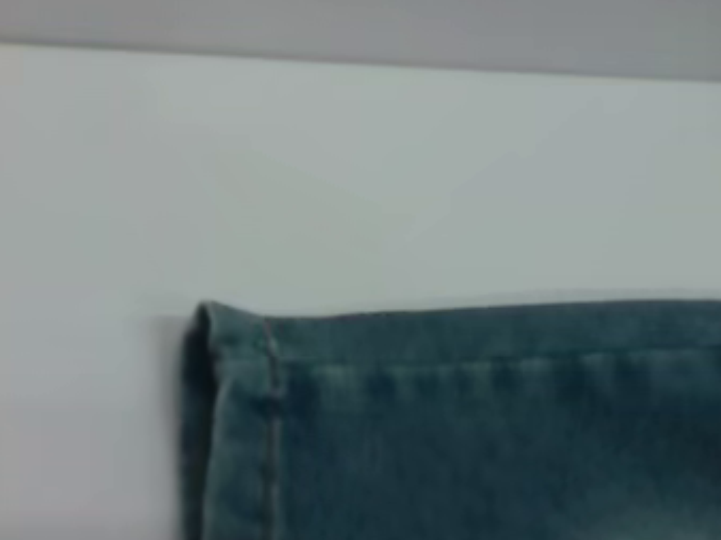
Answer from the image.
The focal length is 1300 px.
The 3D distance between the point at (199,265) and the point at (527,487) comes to 4.2 inches.
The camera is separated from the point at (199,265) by 14.2 inches.
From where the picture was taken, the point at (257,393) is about 13.0 inches away.
